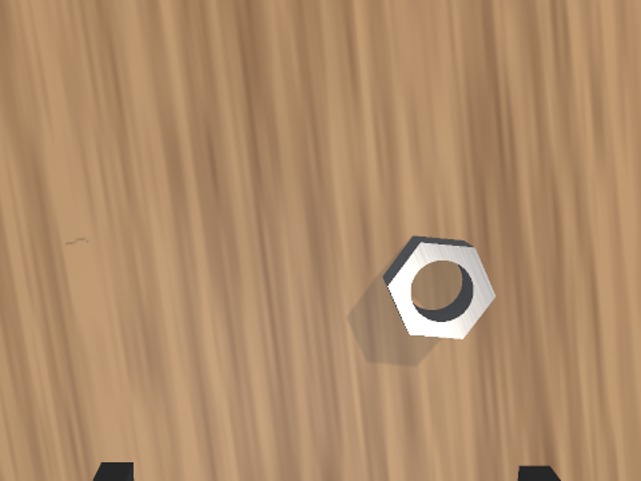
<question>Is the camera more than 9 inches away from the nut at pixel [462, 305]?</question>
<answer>No</answer>
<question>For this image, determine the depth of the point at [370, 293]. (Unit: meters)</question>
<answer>Roughly 0.161 meters</answer>
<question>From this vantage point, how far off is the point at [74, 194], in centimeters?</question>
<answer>Roughly 15.6 centimeters</answer>
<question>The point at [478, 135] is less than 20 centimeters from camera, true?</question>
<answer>Yes</answer>
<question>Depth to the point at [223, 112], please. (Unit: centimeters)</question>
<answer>Roughly 15.4 centimeters</answer>
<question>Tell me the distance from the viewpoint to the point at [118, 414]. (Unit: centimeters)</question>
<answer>Roughly 16.3 centimeters</answer>
